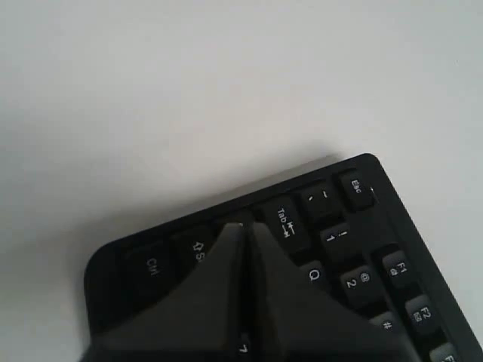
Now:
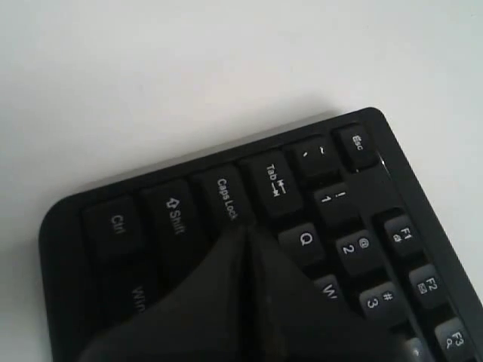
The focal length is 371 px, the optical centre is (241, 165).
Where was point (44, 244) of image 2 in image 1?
[90, 285]
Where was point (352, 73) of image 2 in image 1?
[349, 120]
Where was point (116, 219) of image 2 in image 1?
[151, 262]
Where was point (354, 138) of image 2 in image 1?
[353, 182]
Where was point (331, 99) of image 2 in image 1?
[332, 145]
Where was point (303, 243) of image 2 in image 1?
[312, 278]
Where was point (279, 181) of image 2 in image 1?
[289, 223]
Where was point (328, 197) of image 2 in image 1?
[332, 237]
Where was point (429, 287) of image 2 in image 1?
[424, 316]
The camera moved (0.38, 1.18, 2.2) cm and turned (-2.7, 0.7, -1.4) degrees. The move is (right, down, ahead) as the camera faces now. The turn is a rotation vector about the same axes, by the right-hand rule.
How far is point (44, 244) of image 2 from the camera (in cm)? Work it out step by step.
Same point in image 1: (90, 285)
Lens distortion: small
Corrected for the turn = (90, 285) rotated by (2.7, -0.7, 1.4) degrees = (84, 263)
Disparity in x = 84 - 44 = 40 px
Pixels from centre = 84 - 241 = -157 px
Depth = (focal length * move right - pixels from centre * move ahead) / disparity = (371 * 0.38 - (-157) * 2.2) / 40 = (140.98 - (-345.4)) / 40 = 486.38 / 40 = 12.2 cm
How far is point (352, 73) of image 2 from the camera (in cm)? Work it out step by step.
Same point in image 1: (349, 120)
Lens distortion: small
Corrected for the turn = (349, 120) rotated by (2.7, -0.7, 1.4) degrees = (346, 105)
Disparity in y = 105 - 73 = 32 px
Pixels from centre = 105 - 165 = -60 px
Depth = (focal length * move down - pixels from centre * move ahead) / disparity = (371 * 1.18 - (-60) * 2.2) / 32 = (437.78 - (-132)) / 32 = 569.78 / 32 = 17.8 cm
